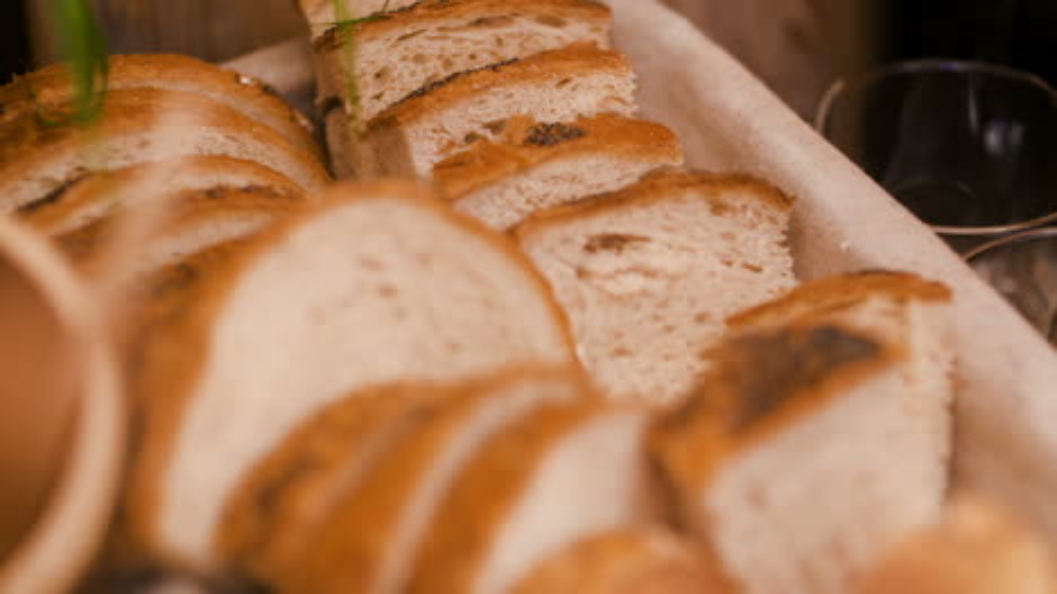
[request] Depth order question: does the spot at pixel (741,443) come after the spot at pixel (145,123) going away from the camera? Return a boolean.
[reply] False
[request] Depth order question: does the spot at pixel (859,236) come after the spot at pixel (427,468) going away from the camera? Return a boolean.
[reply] True
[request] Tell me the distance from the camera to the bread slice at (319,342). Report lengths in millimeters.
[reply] Approximately 361 mm.
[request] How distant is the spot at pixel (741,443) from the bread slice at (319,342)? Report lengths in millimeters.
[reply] Estimated: 101 mm.
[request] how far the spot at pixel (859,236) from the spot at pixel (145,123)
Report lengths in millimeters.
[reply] Close to 211 mm.
